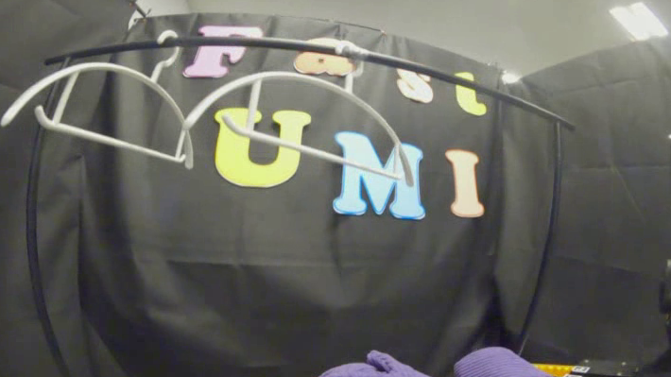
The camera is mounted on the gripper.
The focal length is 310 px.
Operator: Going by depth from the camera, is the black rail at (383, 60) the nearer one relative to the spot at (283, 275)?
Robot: yes
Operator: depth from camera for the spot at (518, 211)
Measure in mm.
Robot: 970 mm
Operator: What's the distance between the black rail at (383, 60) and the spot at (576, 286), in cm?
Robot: 107.1 cm
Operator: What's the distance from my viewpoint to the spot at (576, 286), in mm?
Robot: 785 mm
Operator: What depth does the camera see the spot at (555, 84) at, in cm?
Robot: 116.0 cm
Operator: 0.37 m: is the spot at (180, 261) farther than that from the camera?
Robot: yes
